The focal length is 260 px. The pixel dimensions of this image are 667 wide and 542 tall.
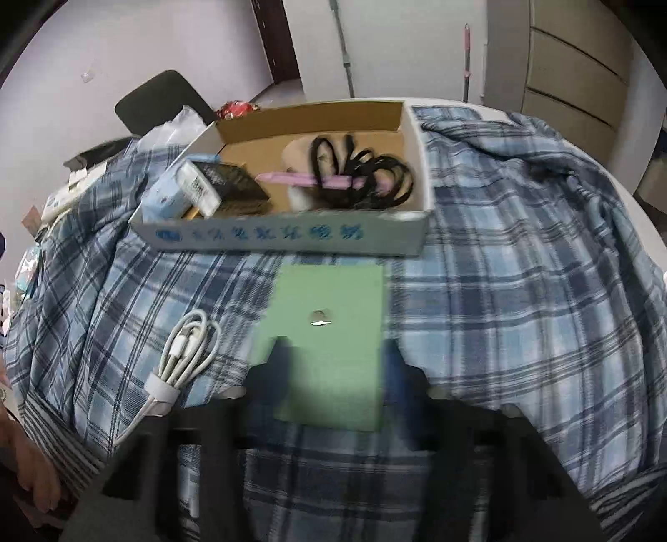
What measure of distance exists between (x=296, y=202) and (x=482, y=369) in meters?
0.161

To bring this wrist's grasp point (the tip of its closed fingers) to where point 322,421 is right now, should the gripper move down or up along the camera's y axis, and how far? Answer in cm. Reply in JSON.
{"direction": "down", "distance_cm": 3.4}

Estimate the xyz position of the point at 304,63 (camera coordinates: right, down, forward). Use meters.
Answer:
(-0.140, -1.094, 0.954)

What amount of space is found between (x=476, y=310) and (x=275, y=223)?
13.2 centimetres

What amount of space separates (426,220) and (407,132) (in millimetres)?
136

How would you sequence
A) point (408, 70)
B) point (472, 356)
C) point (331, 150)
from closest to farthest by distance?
point (472, 356), point (331, 150), point (408, 70)

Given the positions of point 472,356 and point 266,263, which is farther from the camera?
point 266,263

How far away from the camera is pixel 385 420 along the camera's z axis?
112 mm

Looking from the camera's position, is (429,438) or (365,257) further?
(365,257)

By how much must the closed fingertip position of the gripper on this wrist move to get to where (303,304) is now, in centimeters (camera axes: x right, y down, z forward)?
(-1.7, -2.2, 1.1)

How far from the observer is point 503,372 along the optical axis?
0.112 m

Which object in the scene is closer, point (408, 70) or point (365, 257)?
point (365, 257)

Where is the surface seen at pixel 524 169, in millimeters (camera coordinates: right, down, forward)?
(196, -112, 188)

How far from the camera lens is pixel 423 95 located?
100.2cm

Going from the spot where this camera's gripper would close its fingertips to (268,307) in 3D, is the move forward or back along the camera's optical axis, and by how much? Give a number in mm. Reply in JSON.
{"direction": "forward", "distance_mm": 21}

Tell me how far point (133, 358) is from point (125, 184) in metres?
0.240

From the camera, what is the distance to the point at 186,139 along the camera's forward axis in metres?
0.315

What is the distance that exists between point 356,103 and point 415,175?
133 mm

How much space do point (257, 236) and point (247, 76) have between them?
362.5cm

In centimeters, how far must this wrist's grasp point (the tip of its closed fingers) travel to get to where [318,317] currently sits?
1.9

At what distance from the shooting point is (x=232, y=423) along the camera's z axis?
0.065m

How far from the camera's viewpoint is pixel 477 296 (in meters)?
0.140

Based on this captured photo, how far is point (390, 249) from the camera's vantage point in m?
0.158

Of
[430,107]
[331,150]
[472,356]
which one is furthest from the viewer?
[430,107]

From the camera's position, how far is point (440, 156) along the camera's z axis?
224mm

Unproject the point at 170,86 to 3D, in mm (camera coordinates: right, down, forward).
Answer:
(-567, -674, 569)

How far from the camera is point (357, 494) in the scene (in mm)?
92
